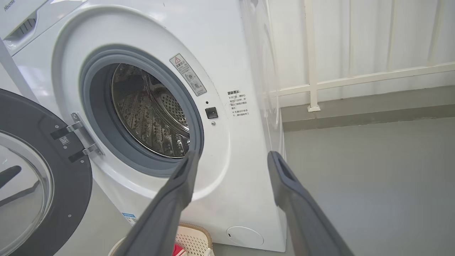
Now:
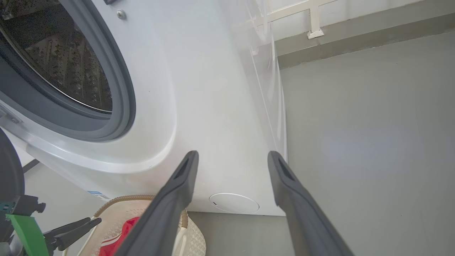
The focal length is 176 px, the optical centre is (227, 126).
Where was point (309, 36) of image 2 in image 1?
[309, 109]
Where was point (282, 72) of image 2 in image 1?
[286, 133]
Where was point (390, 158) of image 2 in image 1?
[363, 216]
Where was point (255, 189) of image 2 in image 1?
[262, 225]
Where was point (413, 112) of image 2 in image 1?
[383, 182]
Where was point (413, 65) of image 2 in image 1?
[388, 144]
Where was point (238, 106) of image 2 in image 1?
[262, 172]
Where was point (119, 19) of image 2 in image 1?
[210, 123]
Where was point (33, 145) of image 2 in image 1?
[105, 171]
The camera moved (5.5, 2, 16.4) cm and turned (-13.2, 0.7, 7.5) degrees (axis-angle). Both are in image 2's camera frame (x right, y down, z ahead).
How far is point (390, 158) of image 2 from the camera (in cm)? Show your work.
In image 1: (363, 216)
Lens distortion: too large to triangulate
Depth by eye: about 35.8 cm
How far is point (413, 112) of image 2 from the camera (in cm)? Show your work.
In image 1: (383, 182)
Lens distortion: too large to triangulate
Depth by eye: about 40.6 cm
